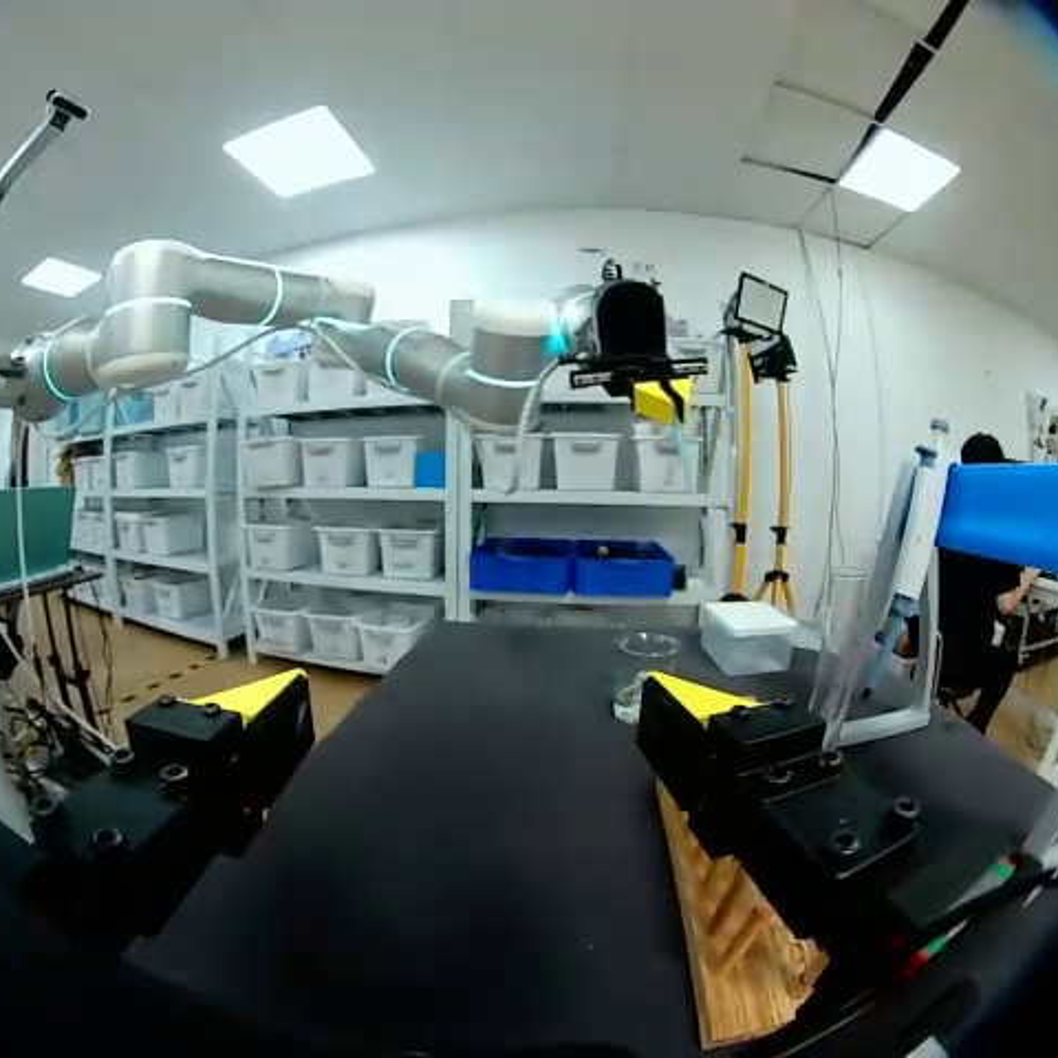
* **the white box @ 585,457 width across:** 0.8 ft.
